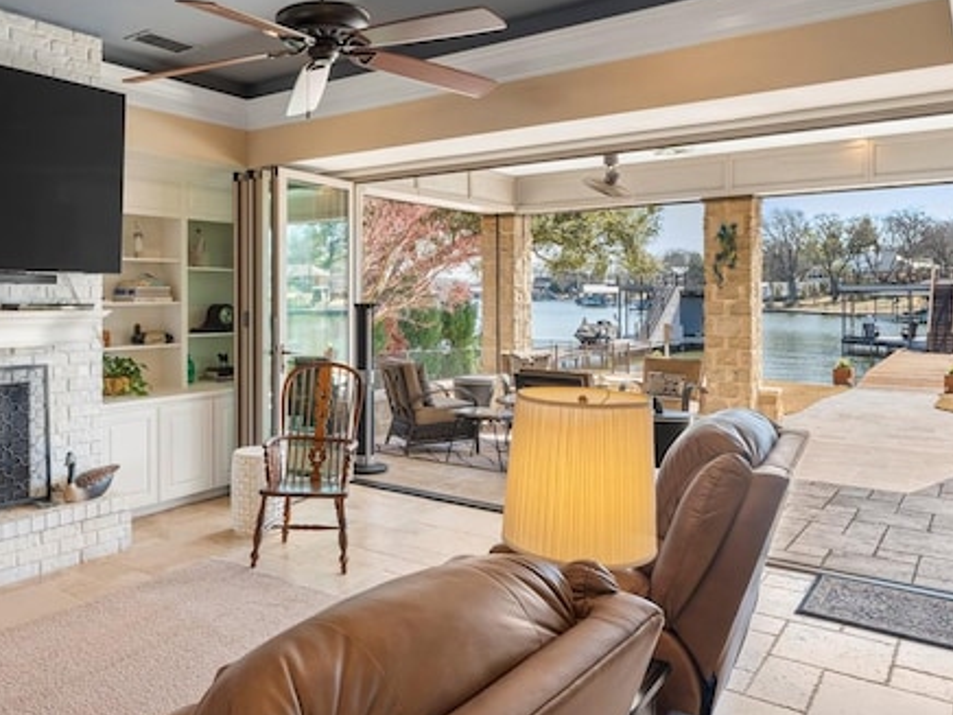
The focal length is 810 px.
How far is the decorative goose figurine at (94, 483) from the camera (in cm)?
445.7
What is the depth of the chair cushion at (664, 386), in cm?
673.0
